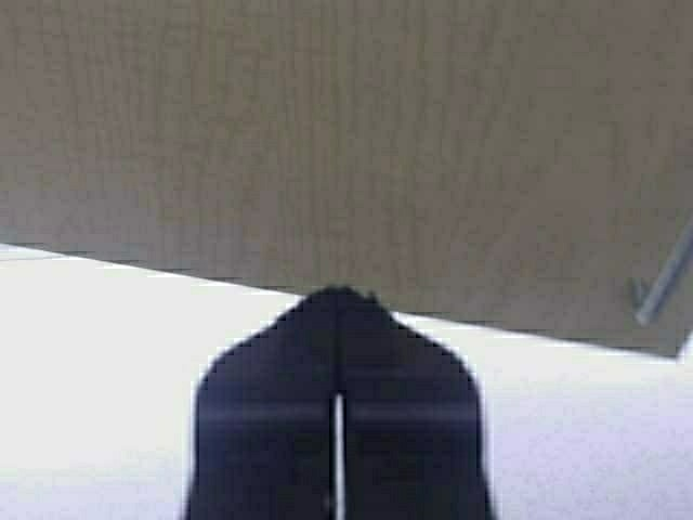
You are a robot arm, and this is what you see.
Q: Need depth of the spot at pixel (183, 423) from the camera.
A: 65.5cm
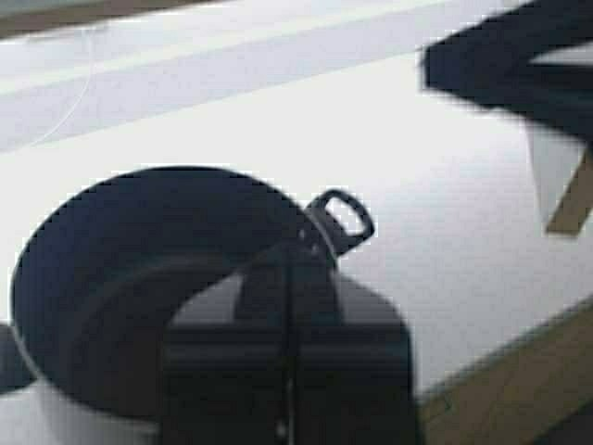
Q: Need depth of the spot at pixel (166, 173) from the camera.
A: 59.1cm
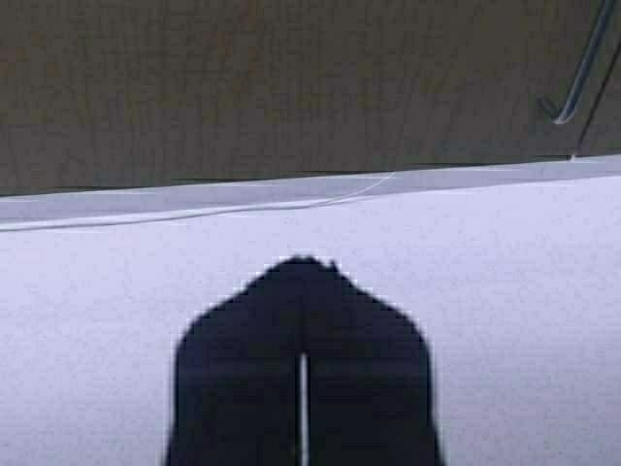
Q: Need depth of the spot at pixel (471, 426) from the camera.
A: 60.2cm
